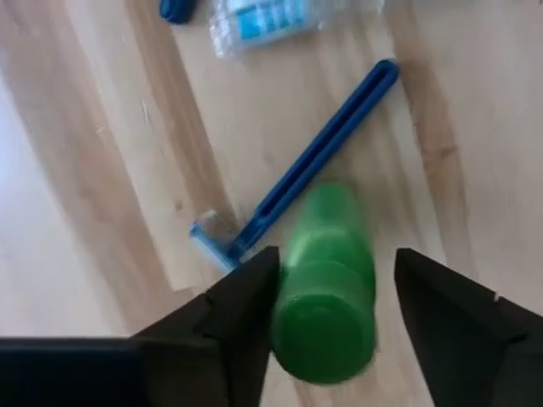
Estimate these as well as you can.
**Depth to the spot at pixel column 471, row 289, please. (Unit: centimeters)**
approximately 7.3 cm

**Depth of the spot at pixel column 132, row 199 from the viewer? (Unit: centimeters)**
approximately 18.6 cm

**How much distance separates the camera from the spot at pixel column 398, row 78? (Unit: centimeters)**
approximately 15.0 cm

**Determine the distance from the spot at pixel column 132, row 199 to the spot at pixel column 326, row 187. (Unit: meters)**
approximately 0.096 m

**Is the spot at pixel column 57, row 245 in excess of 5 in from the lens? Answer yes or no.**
yes

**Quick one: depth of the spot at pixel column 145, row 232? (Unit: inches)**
approximately 7.4 in

